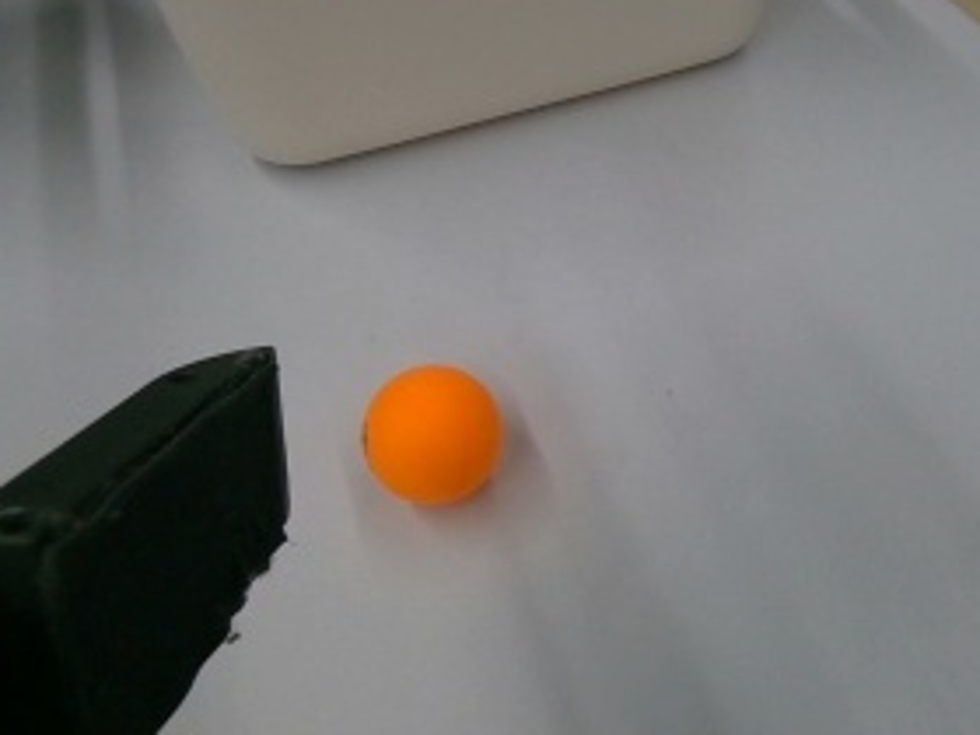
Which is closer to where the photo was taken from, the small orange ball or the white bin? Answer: the small orange ball
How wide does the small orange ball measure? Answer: 0.038 m
